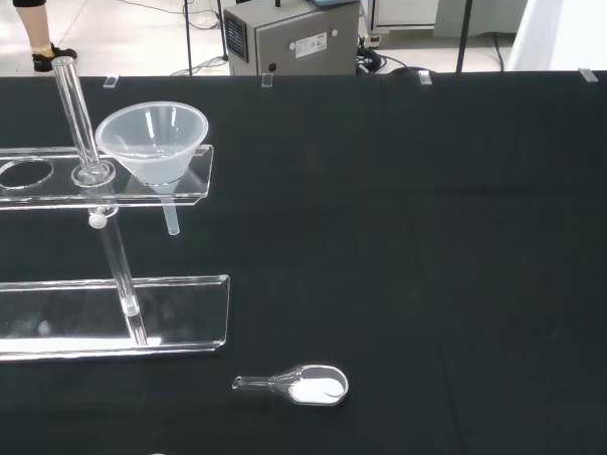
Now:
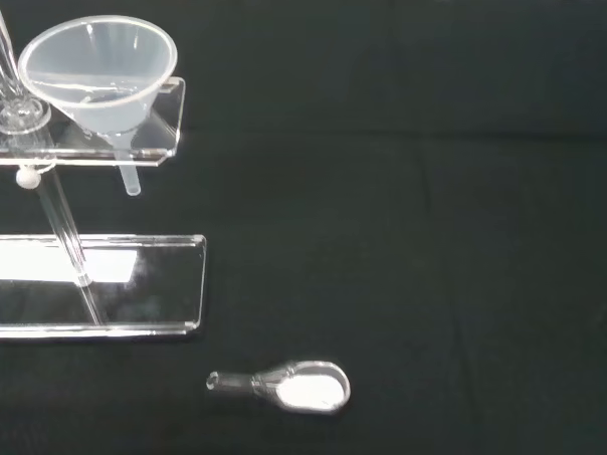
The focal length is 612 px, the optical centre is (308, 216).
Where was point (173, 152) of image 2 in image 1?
[205, 194]
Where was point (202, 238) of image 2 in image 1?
[226, 277]
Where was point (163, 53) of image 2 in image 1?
[198, 126]
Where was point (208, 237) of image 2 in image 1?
[231, 276]
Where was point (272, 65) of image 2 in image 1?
[283, 143]
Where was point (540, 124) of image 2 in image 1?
[509, 181]
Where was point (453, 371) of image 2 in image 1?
[434, 375]
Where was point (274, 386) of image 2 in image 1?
[287, 385]
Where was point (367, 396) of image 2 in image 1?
[363, 392]
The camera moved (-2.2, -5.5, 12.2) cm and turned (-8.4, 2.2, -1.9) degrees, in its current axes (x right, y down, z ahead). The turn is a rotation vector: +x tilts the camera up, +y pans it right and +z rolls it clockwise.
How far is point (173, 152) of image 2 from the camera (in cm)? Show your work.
Match in image 1: (205, 194)
Lens distortion: small
Corrected for the turn = (205, 194) rotated by (8.4, -2.2, 1.9) degrees = (181, 99)
Parallax in y = 99 - 152 = -53 px
Pixels from centre = 99 - 216 = -117 px
Depth = (focal length · move down - pixels from centre · move ahead) / parallax = (612 · (-5.5) - (-117) · 12.2) / (-53) = (-3366 - (-1427.4)) / (-53) = -1938.6 / (-53) = 36.6 cm
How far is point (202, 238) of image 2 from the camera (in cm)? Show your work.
Match in image 1: (226, 277)
Lens distortion: small
Corrected for the turn = (226, 277) rotated by (8.4, -2.2, 1.9) degrees = (202, 184)
Parallax in y = 184 - 238 = -54 px
Pixels from centre = 184 - 216 = -32 px
Depth = (focal length · move down - pixels from centre · move ahead) / parallax = (612 · (-5.5) - (-32) · 12.2) / (-54) = (-3366 - (-390.4)) / (-54) = -2975.6 / (-54) = 55.1 cm
